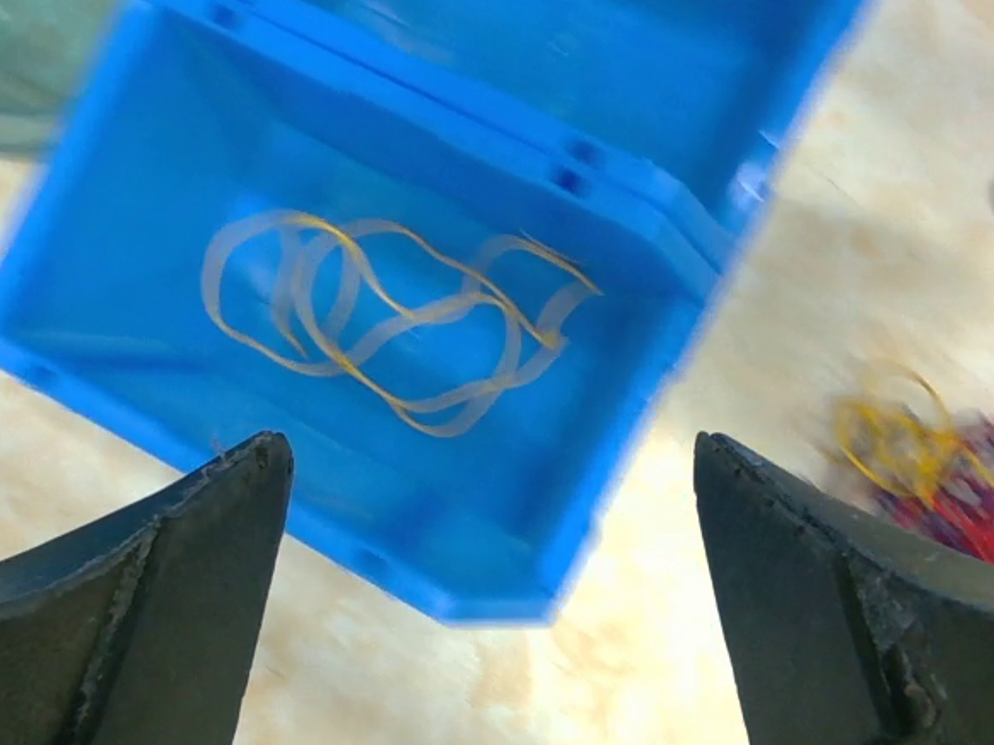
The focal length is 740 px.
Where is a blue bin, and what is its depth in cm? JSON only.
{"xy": [234, 125], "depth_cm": 33.4}
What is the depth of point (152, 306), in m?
0.34
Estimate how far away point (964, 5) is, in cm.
33.5
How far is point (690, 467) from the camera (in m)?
0.34
